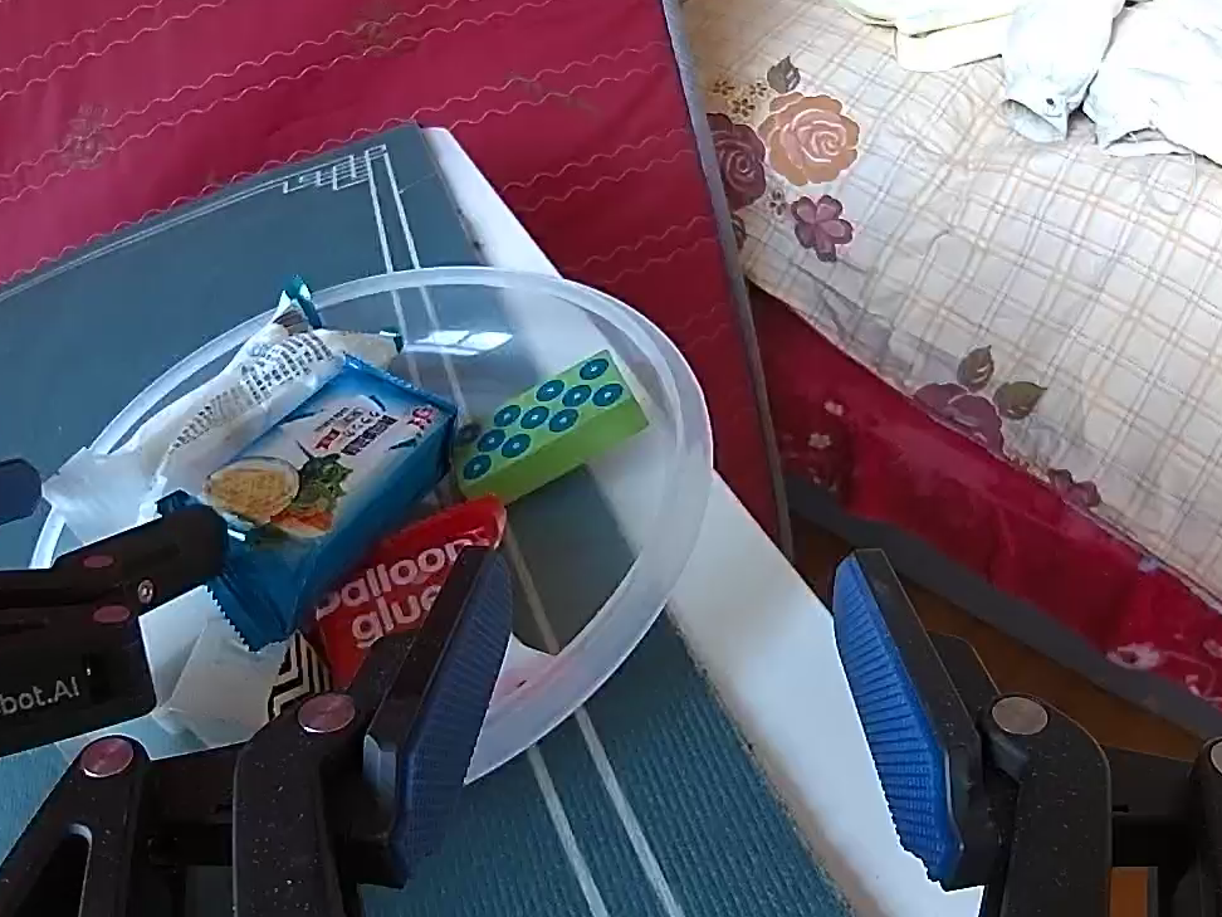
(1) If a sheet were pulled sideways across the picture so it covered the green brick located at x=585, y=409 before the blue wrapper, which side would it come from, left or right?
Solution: right
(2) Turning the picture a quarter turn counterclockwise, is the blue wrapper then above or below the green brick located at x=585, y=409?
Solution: below
